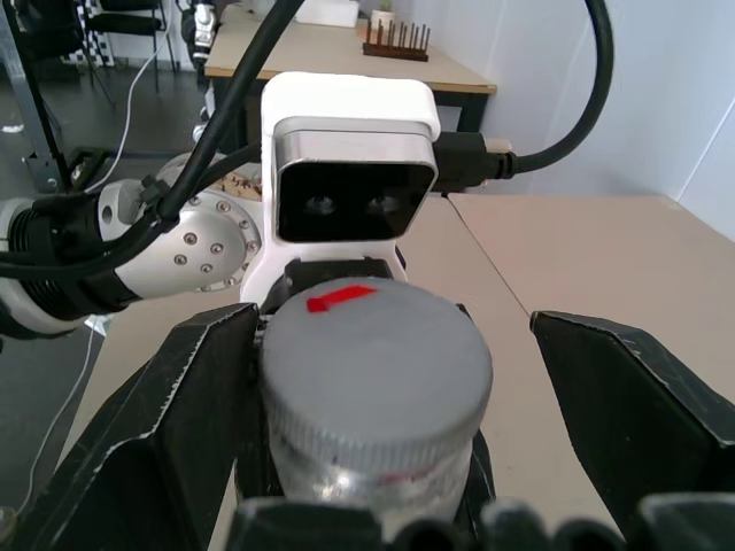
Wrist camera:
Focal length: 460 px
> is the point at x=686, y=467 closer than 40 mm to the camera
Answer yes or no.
no
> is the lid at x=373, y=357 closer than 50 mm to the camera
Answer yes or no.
no
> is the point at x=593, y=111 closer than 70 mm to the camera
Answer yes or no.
no
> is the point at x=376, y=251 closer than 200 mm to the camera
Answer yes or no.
yes
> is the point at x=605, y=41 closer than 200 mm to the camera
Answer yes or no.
yes
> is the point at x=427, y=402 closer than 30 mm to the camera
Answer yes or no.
no
